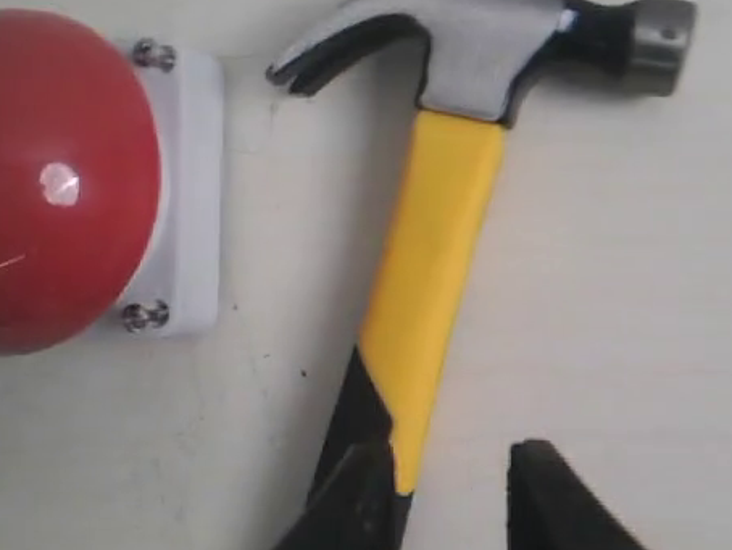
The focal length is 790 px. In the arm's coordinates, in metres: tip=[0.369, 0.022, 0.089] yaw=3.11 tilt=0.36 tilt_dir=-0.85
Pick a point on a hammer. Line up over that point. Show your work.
Hammer: at (495, 21)
Spot straight below the gripper: (538, 364)
Offset right in the picture ≈ -0.012 m
Offset up in the picture ≈ 0.092 m
Picture right, in the arm's axes = (cos(yaw), sin(yaw)) = (cos(3.11), sin(3.11)) = (-1.000, 0.032)
Picture up, in the arm's axes = (-sin(yaw), cos(yaw)) = (-0.032, -1.000)
Move = offset right * picture right + offset up * picture up = -0.012 * (-1.000, 0.032) + 0.092 * (-0.032, -1.000) = (0.009, -0.092) m
Target = tip + move = (0.369, 0.022) + (0.009, -0.092) = (0.378, -0.070) m
Distance to move = sqrt(0.009^2 + (-0.092)^2) = 0.092 m
Lined up before moving (within 0.02 m)? 0.092 >= 0.02, so no
